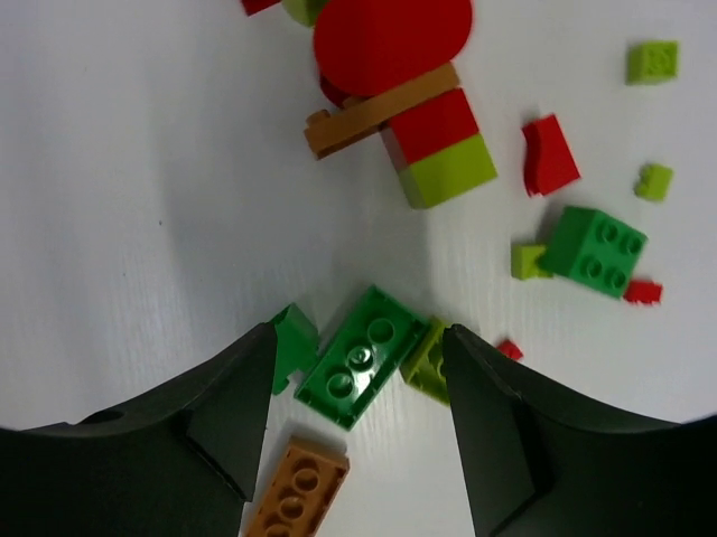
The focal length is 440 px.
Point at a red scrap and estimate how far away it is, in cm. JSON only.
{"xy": [551, 170], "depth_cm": 19.5}
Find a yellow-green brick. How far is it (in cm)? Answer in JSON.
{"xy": [462, 167], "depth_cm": 17.4}
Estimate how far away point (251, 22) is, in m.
0.19
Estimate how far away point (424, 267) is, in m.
0.21
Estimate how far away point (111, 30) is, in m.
0.18
